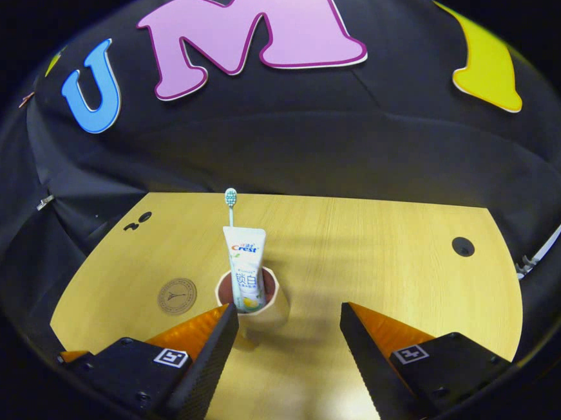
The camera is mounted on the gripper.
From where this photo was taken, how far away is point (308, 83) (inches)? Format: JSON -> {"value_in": 10.2}
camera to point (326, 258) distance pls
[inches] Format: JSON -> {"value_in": 13.9}
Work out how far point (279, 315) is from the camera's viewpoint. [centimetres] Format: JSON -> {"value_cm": 23.4}
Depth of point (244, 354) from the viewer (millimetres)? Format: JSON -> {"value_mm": 232}
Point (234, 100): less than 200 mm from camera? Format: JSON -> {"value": false}
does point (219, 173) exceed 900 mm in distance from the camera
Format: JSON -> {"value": false}
